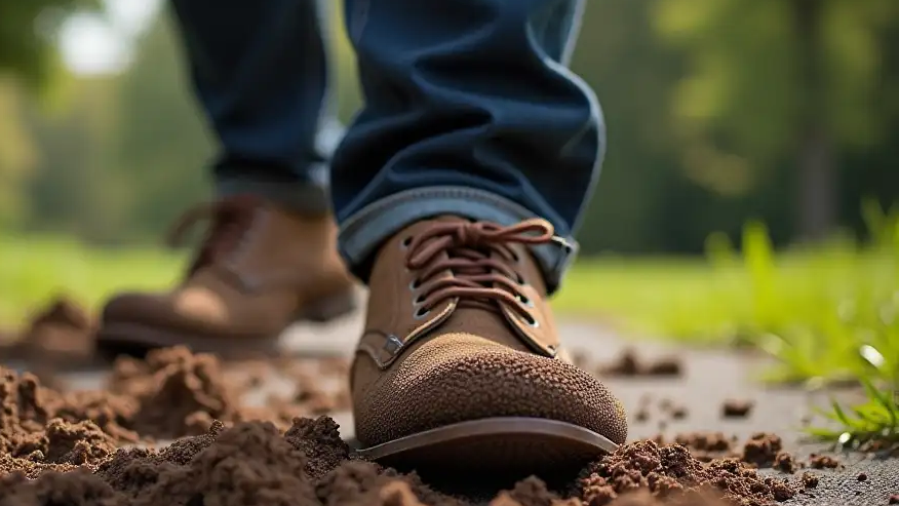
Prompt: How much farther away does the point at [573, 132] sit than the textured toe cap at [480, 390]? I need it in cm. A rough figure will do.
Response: Approx. 13cm.

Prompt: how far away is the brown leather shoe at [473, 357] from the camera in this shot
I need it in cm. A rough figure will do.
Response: Approx. 67cm.

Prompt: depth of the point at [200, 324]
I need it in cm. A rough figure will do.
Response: Approx. 105cm.

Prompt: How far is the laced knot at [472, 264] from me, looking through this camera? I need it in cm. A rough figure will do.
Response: Approx. 74cm.

